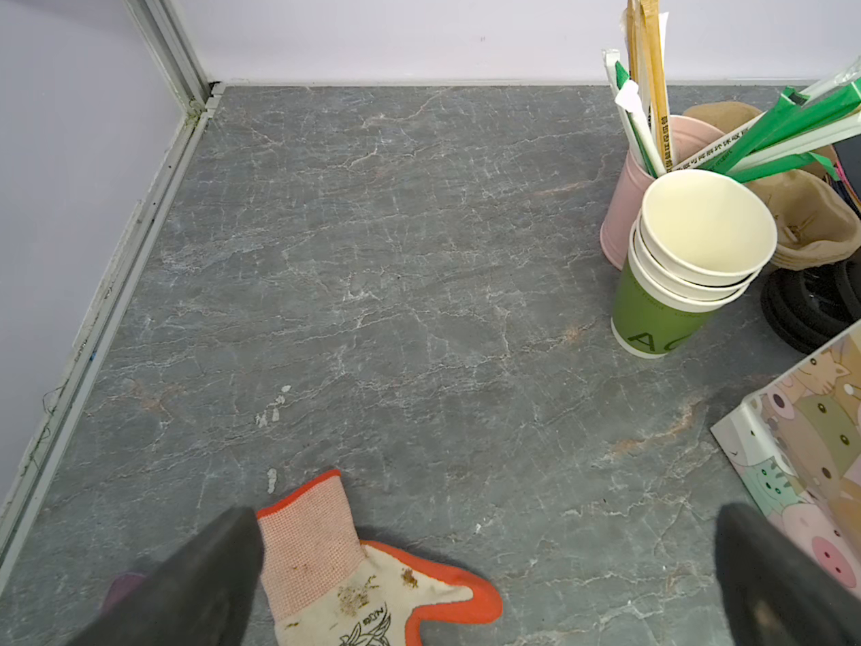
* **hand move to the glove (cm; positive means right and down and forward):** -8, +22, +11
